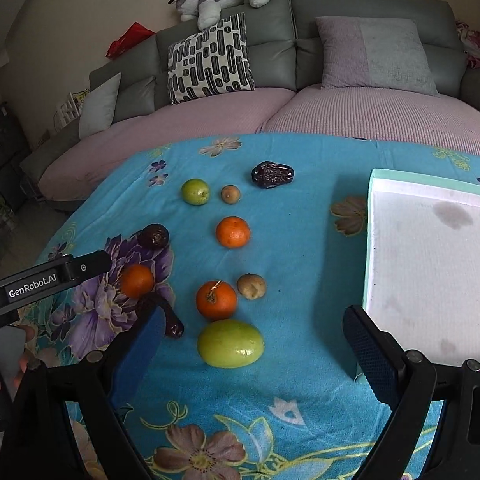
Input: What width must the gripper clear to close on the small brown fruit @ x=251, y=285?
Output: ~2.6 centimetres
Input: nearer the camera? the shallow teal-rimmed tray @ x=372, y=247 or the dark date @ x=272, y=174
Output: The shallow teal-rimmed tray
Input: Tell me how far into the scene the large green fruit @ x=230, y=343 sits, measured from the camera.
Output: ~15.6 centimetres
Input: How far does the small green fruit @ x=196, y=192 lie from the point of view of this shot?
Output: ~31.5 centimetres
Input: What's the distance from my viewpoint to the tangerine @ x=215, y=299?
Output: ~19.0 centimetres
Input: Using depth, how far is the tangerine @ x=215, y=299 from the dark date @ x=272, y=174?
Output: ~18.4 centimetres
